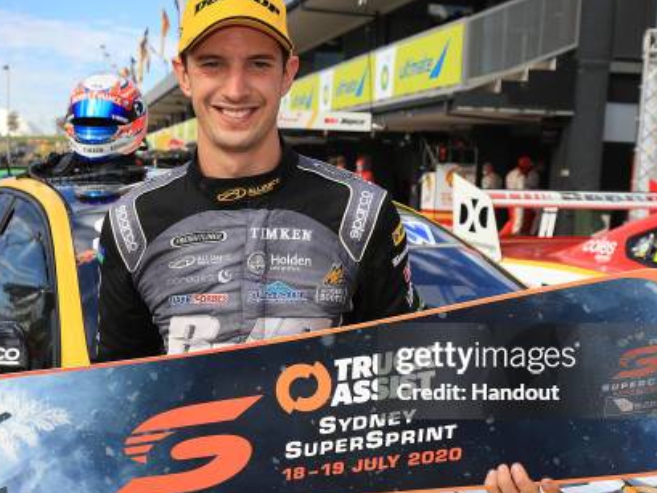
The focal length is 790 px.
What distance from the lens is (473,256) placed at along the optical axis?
3.33m

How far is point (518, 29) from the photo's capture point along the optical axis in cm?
1390

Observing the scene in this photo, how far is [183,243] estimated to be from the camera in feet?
5.48

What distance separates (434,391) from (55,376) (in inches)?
32.3

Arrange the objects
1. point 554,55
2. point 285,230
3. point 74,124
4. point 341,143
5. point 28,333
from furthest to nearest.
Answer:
1. point 341,143
2. point 554,55
3. point 74,124
4. point 28,333
5. point 285,230

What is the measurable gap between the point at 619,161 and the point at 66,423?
46.2 ft

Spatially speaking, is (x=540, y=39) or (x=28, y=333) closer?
(x=28, y=333)

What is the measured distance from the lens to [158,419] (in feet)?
5.48

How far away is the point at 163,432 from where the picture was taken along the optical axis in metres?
1.67

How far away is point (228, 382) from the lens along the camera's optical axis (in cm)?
166

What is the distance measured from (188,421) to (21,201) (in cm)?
166

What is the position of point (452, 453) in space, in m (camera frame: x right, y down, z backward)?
(0.27, 0.45, -1.74)

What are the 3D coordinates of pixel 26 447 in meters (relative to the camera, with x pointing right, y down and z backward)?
(-0.65, 0.43, -1.67)

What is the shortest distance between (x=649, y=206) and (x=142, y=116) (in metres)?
3.30

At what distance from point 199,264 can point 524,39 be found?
524 inches

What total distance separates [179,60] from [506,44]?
12.9 metres

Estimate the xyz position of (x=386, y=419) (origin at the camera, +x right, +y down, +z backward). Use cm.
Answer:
(12, 38, -172)

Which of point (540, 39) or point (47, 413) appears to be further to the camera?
point (540, 39)

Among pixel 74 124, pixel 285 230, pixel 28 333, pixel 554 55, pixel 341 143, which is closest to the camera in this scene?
pixel 285 230

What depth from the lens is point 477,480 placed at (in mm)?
1735

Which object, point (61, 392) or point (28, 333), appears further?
point (28, 333)

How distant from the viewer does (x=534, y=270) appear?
5001 mm

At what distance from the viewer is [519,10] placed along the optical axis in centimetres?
1397
